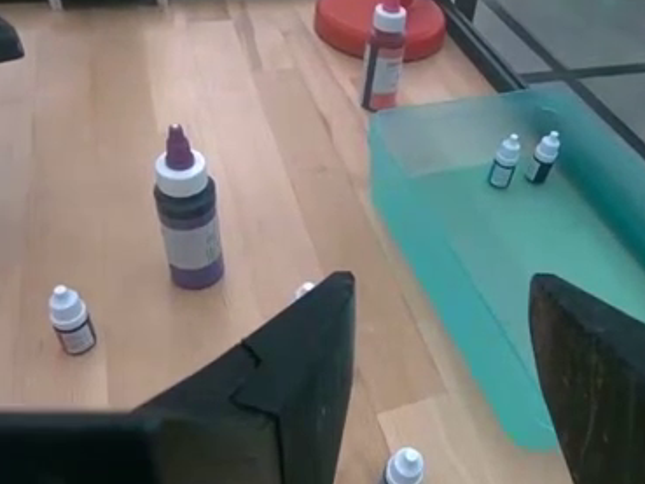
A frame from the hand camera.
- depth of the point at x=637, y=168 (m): 0.400
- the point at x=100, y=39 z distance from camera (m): 0.587
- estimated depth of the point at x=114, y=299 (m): 0.379
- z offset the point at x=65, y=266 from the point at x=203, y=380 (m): 0.325
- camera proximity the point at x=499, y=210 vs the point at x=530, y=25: point at x=499, y=210
